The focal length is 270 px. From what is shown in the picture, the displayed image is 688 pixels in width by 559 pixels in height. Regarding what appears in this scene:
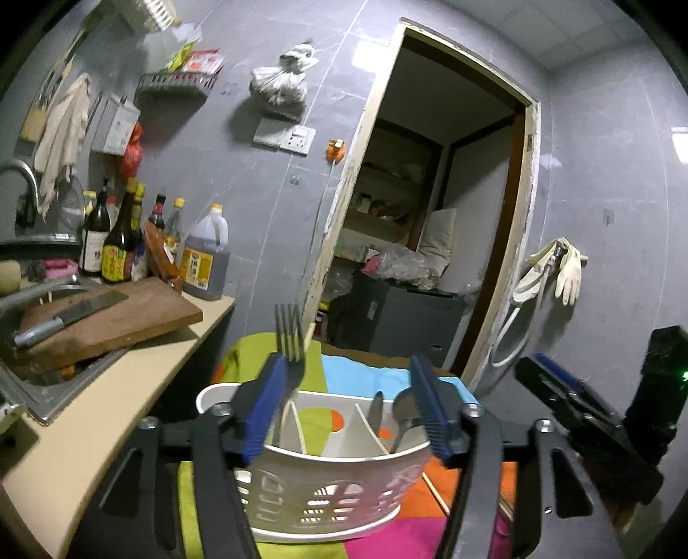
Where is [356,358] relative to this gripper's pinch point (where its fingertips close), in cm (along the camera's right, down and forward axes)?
(2.3, 11.3, 42.8)

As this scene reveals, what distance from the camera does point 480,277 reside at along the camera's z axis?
4.209 ft

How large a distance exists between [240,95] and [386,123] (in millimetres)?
1632

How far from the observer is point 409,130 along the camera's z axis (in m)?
1.903

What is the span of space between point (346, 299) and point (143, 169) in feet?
4.562

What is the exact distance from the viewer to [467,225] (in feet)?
4.945

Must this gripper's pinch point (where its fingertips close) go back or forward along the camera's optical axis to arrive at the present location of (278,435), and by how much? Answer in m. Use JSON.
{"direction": "forward", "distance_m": 0.036}

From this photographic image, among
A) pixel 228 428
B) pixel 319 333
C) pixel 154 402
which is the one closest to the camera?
pixel 228 428

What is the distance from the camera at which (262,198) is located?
70.2 centimetres

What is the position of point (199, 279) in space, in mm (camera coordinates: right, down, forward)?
(-385, -29, 620)

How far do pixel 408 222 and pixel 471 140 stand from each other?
88.0 centimetres

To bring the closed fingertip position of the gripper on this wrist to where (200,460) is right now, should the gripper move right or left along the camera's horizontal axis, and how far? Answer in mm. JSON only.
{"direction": "left", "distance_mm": 38}

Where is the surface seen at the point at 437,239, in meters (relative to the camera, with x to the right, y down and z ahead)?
(0.633, -0.351, 1.729)

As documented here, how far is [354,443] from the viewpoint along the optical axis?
0.195 metres

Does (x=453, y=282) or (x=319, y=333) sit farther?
(x=319, y=333)

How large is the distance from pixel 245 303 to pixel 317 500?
2.265 feet

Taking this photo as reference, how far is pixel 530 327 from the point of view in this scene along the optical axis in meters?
0.815

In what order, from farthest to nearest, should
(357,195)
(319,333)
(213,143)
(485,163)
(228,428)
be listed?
(357,195)
(319,333)
(485,163)
(213,143)
(228,428)

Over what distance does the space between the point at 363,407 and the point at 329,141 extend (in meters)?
0.737

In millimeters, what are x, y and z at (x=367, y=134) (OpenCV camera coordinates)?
(70, -486, 721)

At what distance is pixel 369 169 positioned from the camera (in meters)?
1.981

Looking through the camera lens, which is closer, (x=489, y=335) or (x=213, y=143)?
(x=213, y=143)

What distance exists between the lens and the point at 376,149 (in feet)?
6.457

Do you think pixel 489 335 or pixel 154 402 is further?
pixel 489 335

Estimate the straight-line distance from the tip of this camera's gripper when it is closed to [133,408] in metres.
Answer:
0.279

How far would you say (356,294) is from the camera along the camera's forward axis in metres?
1.590

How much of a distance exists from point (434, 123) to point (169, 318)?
2.168 meters
